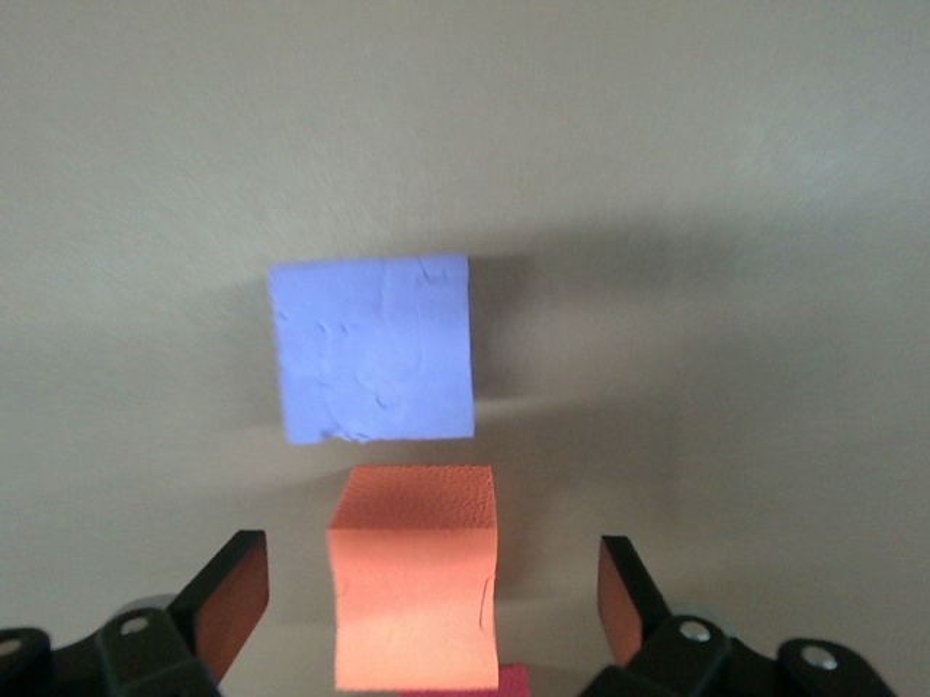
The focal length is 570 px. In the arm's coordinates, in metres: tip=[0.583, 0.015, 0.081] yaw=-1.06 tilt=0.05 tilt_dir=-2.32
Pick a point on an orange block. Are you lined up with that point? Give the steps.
Orange block: at (414, 596)
Spot straight below the gripper: (438, 523)
Gap right in the image: about -0.009 m
Gap up in the image: about -0.025 m
Image right, in the arm's axes = (cos(yaw), sin(yaw)) = (cos(-1.06), sin(-1.06)) = (0.489, -0.872)
Image up, in the arm's axes = (-sin(yaw), cos(yaw)) = (0.872, 0.489)
Move = gap right * image right + gap up * image up = -0.009 * (0.489, -0.872) + (-0.025) * (0.872, 0.489) = (-0.026, -0.004) m
New position = tip + move = (0.583, 0.015) + (-0.026, -0.004) = (0.557, 0.011) m
Distance to move = sqrt((-0.026)^2 + (-0.004)^2) = 0.026 m
Lined up (within 0.02 m)? 0.026 >= 0.02, so no
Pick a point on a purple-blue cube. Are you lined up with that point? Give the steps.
Purple-blue cube: at (375, 350)
Spot straight below the gripper: (438, 523)
Gap right in the image: about -0.019 m
Gap up in the image: about 0.061 m
Image right, in the arm's axes = (cos(yaw), sin(yaw)) = (cos(-1.06), sin(-1.06)) = (0.489, -0.872)
Image up, in the arm's axes = (-sin(yaw), cos(yaw)) = (0.872, 0.489)
Move = gap right * image right + gap up * image up = -0.019 * (0.489, -0.872) + 0.061 * (0.872, 0.489) = (0.044, 0.046) m
New position = tip + move = (0.583, 0.015) + (0.044, 0.046) = (0.627, 0.061) m
Distance to move = sqrt(0.044^2 + 0.046^2) = 0.064 m
Lined up (within 0.02 m)? 0.064 >= 0.02, so no
